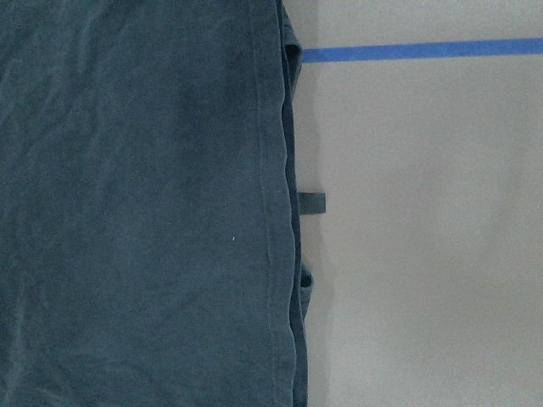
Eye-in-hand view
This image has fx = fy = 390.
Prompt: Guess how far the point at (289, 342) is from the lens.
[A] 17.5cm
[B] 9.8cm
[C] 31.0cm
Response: [C]

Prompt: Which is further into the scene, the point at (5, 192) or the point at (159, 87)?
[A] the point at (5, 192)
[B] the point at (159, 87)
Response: [A]

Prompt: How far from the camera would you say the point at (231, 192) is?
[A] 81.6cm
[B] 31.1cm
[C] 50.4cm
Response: [B]

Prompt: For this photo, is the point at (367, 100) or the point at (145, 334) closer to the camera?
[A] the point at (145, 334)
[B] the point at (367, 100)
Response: [B]

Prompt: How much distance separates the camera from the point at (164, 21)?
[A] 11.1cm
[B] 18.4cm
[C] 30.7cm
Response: [C]

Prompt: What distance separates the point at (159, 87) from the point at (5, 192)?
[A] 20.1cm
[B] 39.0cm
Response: [A]

